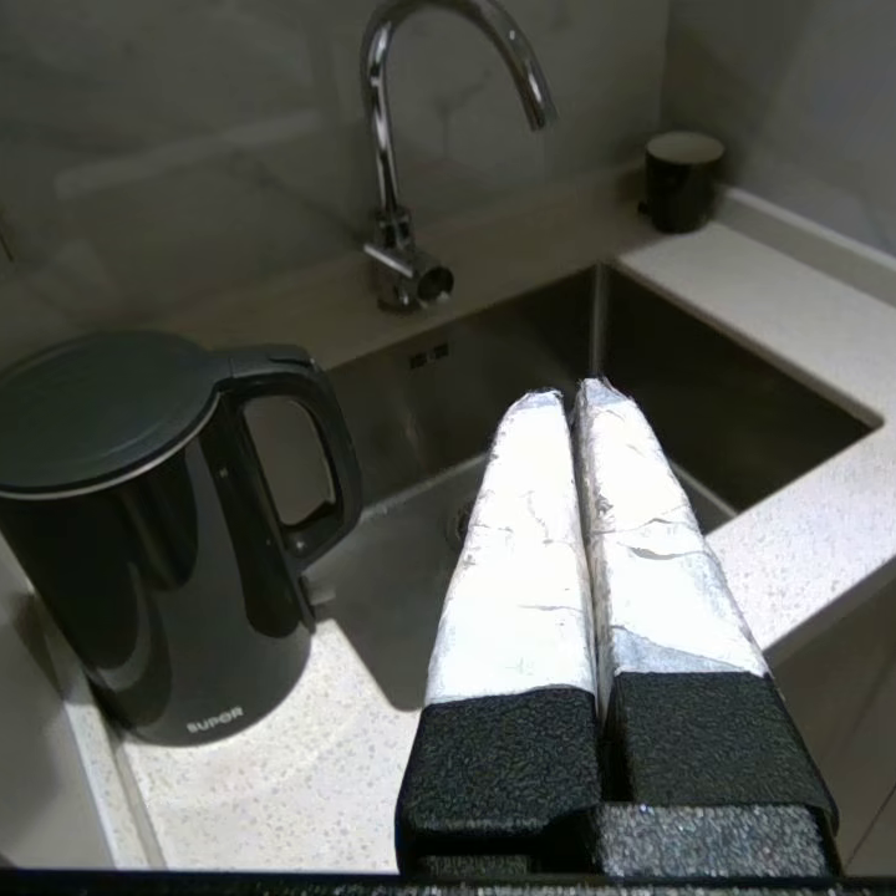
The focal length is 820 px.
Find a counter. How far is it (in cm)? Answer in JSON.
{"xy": [296, 772], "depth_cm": 49.9}
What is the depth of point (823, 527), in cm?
64.1
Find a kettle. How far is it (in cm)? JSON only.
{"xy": [153, 534], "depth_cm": 40.8}
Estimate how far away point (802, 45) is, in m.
0.845
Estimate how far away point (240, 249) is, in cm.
82.4
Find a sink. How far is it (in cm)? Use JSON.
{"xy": [696, 410], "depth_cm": 94.6}
